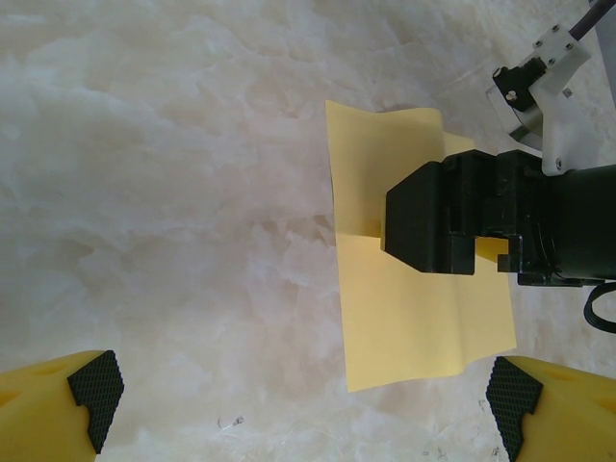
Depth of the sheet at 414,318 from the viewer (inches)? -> 10.4
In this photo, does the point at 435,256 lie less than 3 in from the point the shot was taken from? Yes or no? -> No.
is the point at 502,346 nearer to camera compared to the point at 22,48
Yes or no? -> No.
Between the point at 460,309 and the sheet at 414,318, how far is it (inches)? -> 2.1
